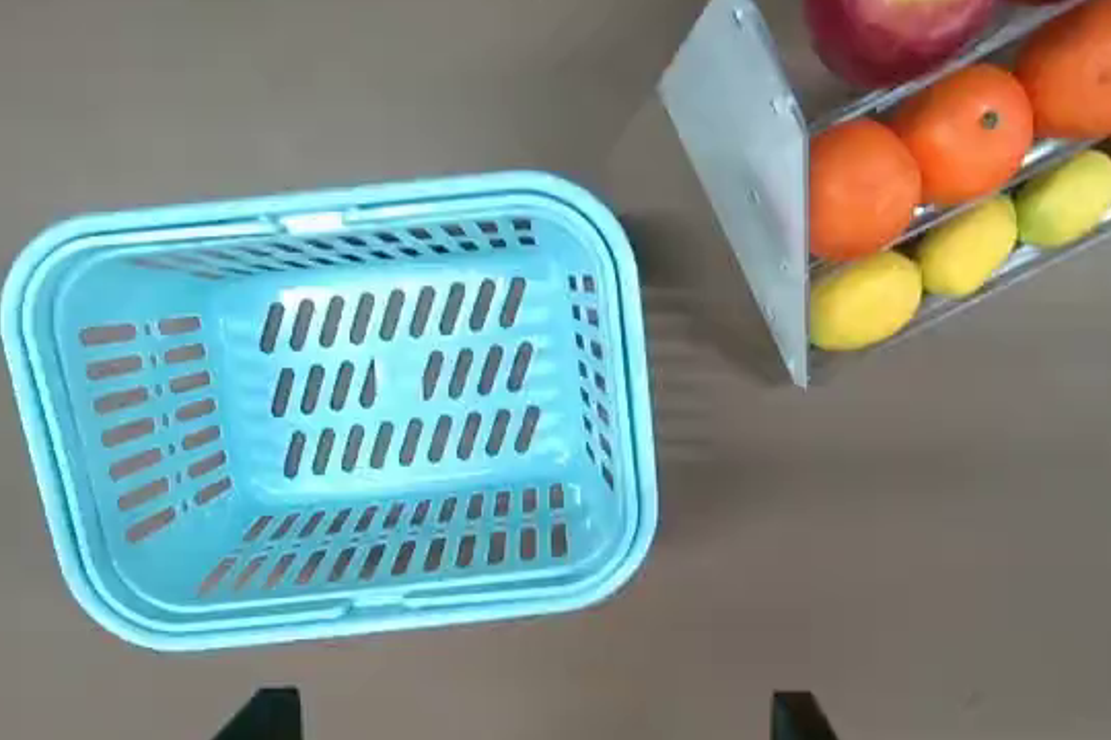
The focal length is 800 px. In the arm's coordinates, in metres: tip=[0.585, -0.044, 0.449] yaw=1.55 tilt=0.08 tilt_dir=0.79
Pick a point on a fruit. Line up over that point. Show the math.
Fruit: at (965, 126)
Where the gripper would land: (547, 405)
Error right in the picture ≈ 0.226 m
Error up in the picture ≈ 0.168 m
Picture right, in the arm's axes = (cos(yaw), sin(yaw)) = (cos(1.55), sin(1.55)) = (0.021, 1.000)
Picture up, in the arm's axes = (-sin(yaw), cos(yaw)) = (-1.000, 0.021)
Move = error right × picture right + error up × picture up = 0.226 × (0.021, 1.000) + 0.168 × (-1.000, 0.021) = (-0.163, 0.230) m
Target = tip + move = (0.585, -0.044) + (-0.163, 0.230) = (0.422, 0.186) m
Length of the move = √((-0.163)² + 0.230²) = 0.282 m
Lined up already (within 0.02 m)? 0.282 ≥ 0.02, so no
